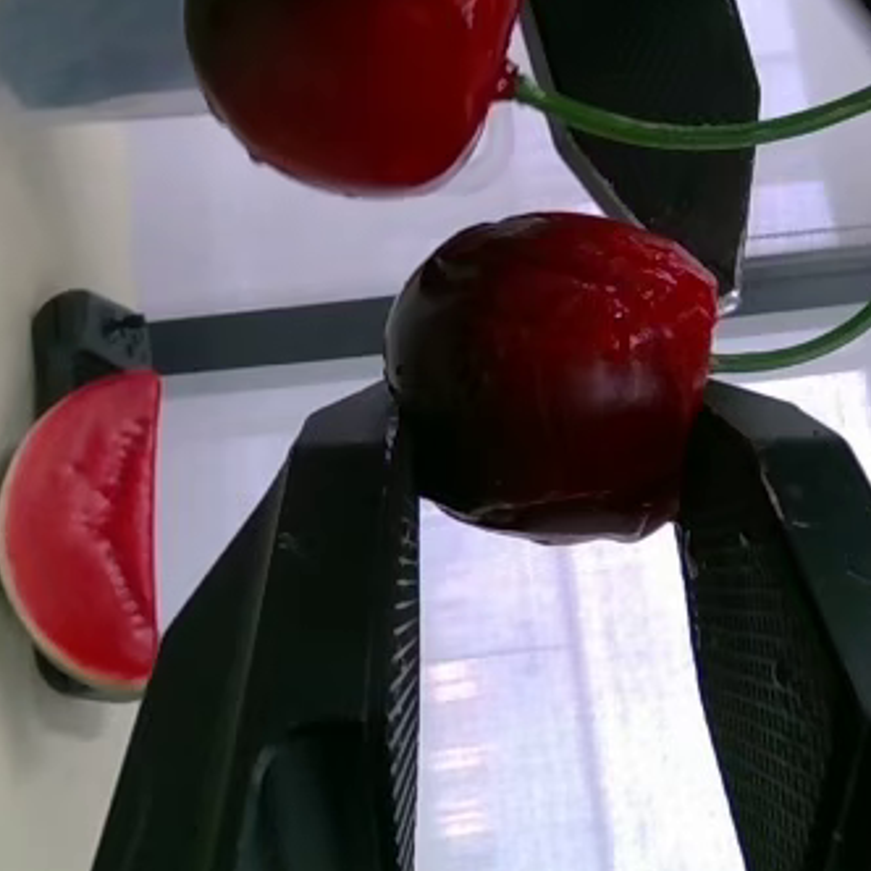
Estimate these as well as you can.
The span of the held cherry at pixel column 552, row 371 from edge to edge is 28 mm.
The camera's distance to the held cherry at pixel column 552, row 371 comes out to 84 mm.
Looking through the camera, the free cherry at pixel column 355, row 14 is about 90 mm away.
